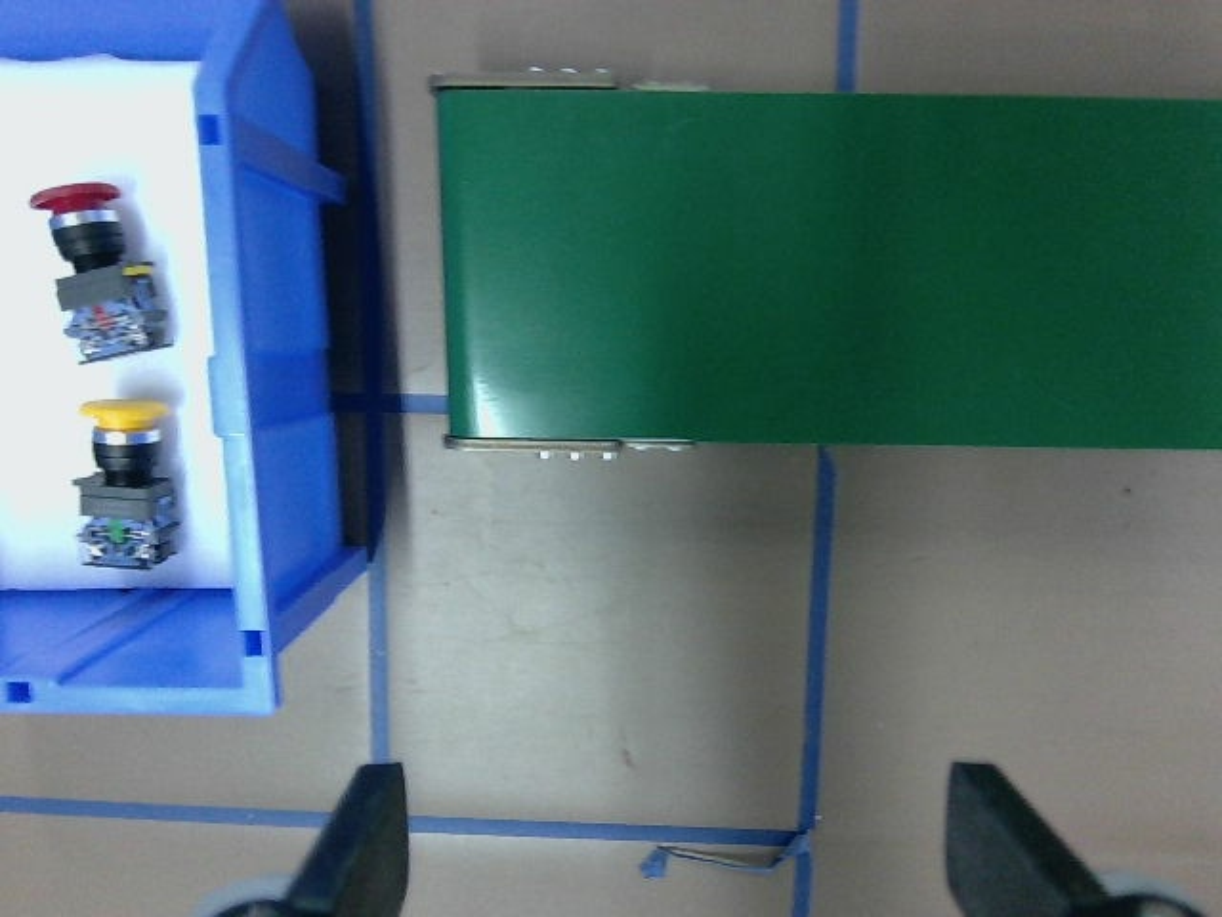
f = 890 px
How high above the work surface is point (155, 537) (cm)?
5.6

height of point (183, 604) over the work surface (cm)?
4.8

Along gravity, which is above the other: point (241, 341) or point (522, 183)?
point (241, 341)

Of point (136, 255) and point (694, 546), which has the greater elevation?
point (136, 255)

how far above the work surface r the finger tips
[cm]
31.3

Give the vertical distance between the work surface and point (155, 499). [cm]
5.2

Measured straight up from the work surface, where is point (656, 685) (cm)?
0.0

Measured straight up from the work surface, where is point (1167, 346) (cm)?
6.8

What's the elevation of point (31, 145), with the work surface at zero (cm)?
2.9

